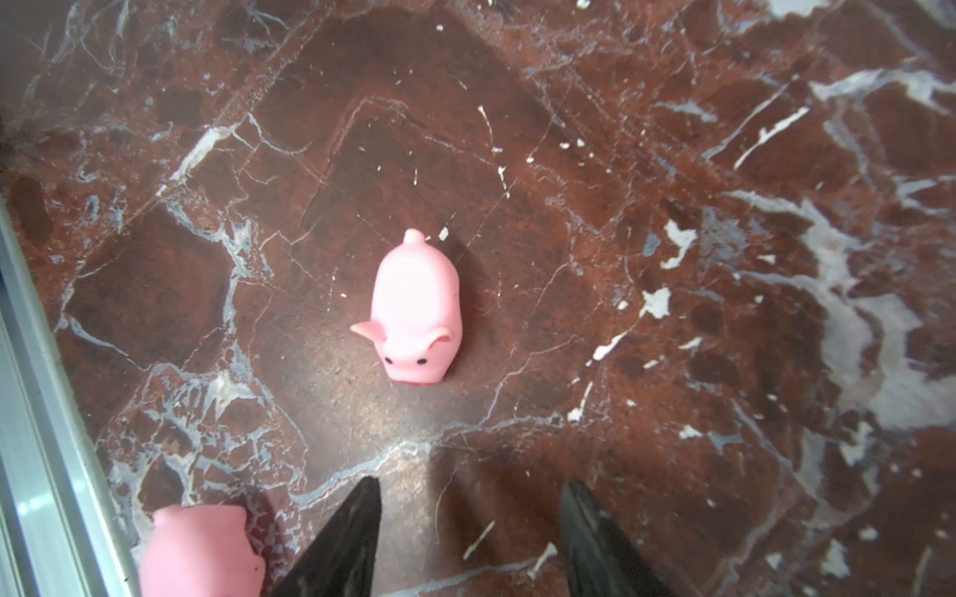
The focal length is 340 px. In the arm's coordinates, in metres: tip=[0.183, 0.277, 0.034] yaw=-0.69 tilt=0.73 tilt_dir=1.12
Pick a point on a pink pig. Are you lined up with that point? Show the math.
Pink pig: pixel (416, 310)
Going straight down, the gripper lands at: (477, 471)
Error right in the image: about -0.015 m
Error up in the image: about 0.050 m
Image right, in the arm's axes = (cos(yaw), sin(yaw)) = (cos(-0.69), sin(-0.69)) = (0.771, -0.637)
Image up, in the arm's axes = (-sin(yaw), cos(yaw)) = (0.637, 0.771)
Move = error right * image right + error up * image up = -0.015 * (0.771, -0.637) + 0.050 * (0.637, 0.771) = (0.020, 0.048) m
New position = tip + move = (0.183, 0.277) + (0.020, 0.048) = (0.203, 0.325) m
Length of the move = sqrt(0.020^2 + 0.048^2) = 0.052 m
Lined up (within 0.02 m)? 0.052 >= 0.02, so no
